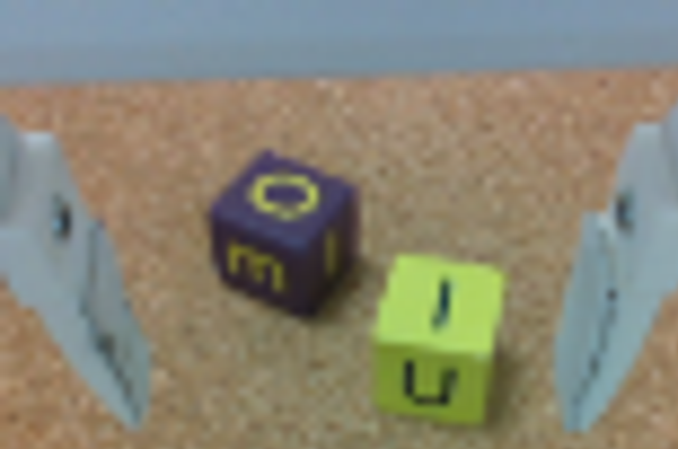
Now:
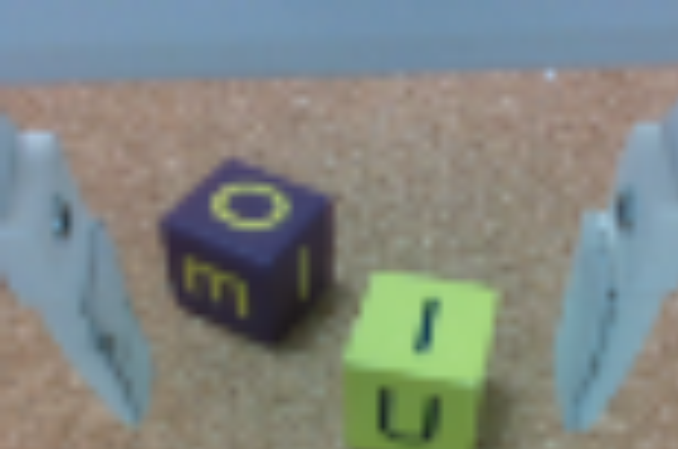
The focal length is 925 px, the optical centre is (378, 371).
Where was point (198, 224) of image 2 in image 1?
[238, 212]
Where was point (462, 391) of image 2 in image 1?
[474, 365]
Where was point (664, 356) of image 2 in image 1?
[657, 325]
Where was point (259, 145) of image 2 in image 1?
[287, 128]
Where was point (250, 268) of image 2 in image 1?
[286, 251]
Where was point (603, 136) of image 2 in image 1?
[606, 117]
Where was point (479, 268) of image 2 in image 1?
[491, 245]
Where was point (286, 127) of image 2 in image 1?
[312, 113]
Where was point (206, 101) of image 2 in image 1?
[239, 88]
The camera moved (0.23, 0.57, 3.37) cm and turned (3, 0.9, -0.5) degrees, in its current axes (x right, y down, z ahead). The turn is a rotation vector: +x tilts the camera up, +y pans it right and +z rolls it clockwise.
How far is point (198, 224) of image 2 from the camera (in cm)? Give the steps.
Match in image 1: (238, 212)
Lens distortion: small
With the camera's turn undone = (238, 212) rotated by (-3, -0.9, 0.5) degrees = (225, 260)
Shift in y = 260 - 224 = 36 px
Pixels from centre = 260 - 371 = -111 px
Depth = (focal length * move down - pixels from centre * move ahead) / shift = (925 * 0.57 - (-111) * 3.37) / 36 = (527.25 - (-374.07)) / 36 = 901.32 / 36 = 25.0 cm
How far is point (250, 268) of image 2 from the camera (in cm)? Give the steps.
Match in image 1: (286, 251)
Lens distortion: small
With the camera's turn undone = (286, 251) rotated by (-3, -0.9, 0.5) degrees = (273, 299)
Shift in y = 299 - 268 = 31 px
Pixels from centre = 299 - 371 = -72 px
Depth = (focal length * move down - pixels from centre * move ahead) / shift = (925 * 0.57 - (-72) * 3.37) / 31 = (527.25 - (-242.64)) / 31 = 769.89 / 31 = 24.8 cm
